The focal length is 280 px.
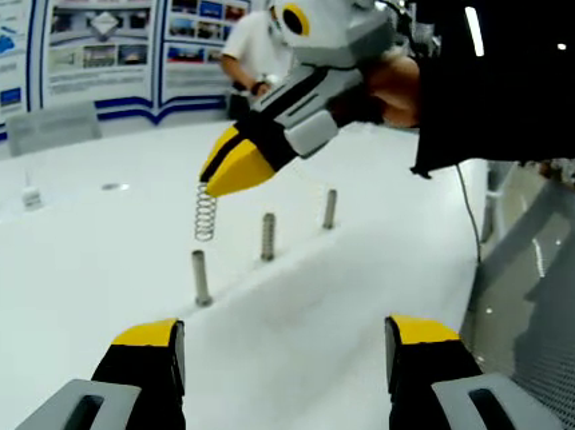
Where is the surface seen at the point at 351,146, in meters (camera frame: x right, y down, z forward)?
(0.233, -0.248, 0.992)

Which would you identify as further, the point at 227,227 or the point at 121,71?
the point at 121,71

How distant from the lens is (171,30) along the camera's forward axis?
187.8 centimetres

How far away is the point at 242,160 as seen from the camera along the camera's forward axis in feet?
0.580

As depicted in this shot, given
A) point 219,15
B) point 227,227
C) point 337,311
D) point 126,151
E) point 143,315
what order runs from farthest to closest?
point 219,15 → point 126,151 → point 227,227 → point 337,311 → point 143,315

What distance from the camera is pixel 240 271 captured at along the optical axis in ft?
1.015

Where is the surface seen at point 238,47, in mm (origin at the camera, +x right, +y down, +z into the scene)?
(-271, -934, 1366)

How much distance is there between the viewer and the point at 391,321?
102mm

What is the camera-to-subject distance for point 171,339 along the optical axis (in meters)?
0.086

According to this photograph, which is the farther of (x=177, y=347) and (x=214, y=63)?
(x=214, y=63)

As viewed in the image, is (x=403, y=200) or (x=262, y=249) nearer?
(x=262, y=249)

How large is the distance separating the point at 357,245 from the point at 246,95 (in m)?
1.400

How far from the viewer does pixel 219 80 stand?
2.478m

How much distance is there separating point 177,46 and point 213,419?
2597mm

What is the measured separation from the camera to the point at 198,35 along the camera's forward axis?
209.2cm

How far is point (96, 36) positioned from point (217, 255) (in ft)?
7.213

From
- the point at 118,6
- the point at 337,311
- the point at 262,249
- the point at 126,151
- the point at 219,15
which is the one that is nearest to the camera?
the point at 337,311

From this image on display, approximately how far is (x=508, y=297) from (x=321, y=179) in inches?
18.01

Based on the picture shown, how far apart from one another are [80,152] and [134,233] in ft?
1.949

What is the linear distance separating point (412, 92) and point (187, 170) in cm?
53.2

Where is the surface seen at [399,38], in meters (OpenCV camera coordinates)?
(1.181, -1.796, 2.341)

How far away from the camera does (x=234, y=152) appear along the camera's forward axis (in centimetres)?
18.1

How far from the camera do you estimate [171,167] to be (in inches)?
24.33
